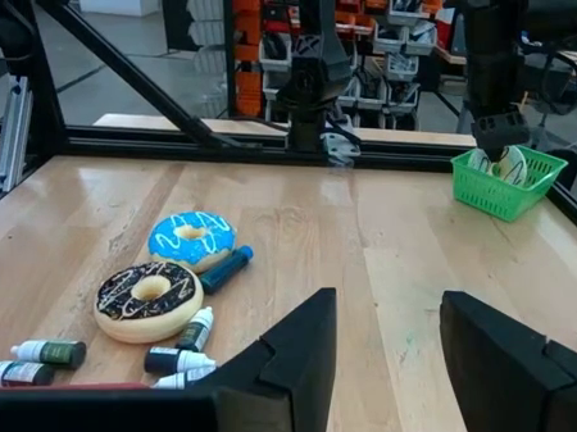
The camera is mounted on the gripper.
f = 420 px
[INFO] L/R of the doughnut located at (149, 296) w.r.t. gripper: Left.
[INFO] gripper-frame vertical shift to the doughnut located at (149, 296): Down by 112 mm.
